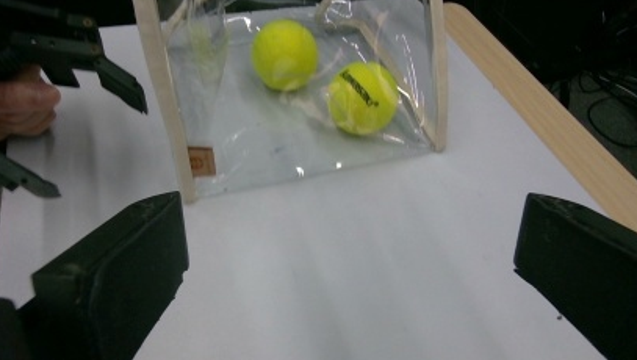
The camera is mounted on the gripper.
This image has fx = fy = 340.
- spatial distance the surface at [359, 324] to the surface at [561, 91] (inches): 63.8
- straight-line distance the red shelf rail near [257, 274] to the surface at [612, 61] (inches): Not visible.
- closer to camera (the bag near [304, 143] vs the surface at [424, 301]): surface at [424, 301]
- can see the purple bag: No.
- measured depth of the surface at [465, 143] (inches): 13.8
